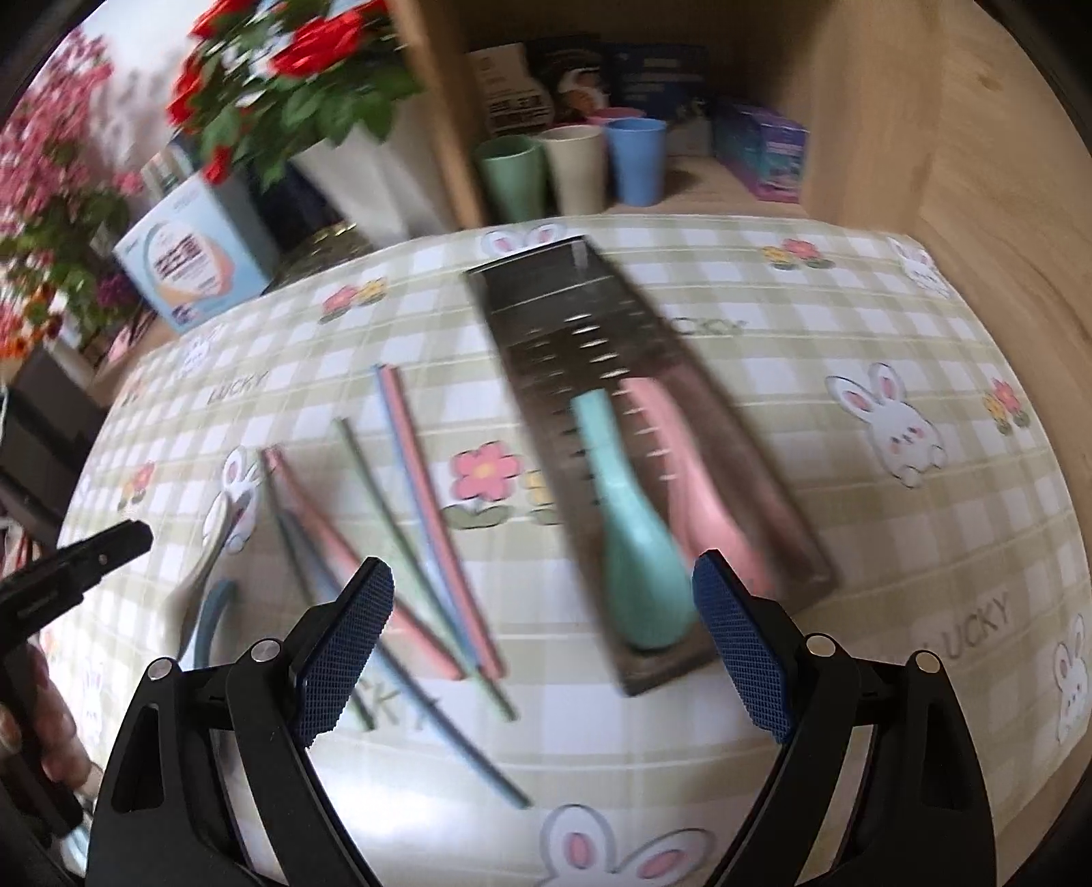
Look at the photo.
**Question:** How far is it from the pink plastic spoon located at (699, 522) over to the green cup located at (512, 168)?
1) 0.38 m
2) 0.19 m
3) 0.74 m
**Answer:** 1)

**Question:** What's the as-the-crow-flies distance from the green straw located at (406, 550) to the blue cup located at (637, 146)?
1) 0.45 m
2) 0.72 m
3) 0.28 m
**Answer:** 1)

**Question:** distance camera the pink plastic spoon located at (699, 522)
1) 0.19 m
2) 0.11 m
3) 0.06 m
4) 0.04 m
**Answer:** 1)

